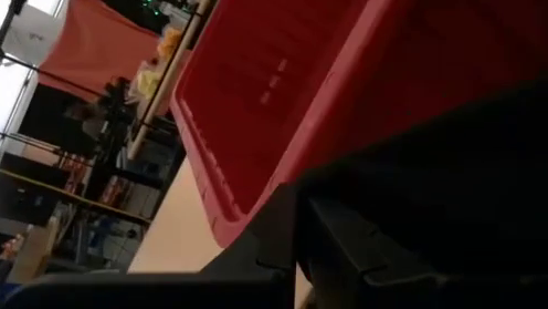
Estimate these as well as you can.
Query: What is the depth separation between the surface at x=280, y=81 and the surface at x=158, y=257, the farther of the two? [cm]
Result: 33.0
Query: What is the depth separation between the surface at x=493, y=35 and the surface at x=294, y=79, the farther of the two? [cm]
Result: 38.9
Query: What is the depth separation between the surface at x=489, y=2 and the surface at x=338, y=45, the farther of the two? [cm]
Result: 37.8
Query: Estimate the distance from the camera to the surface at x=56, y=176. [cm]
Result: 232.0
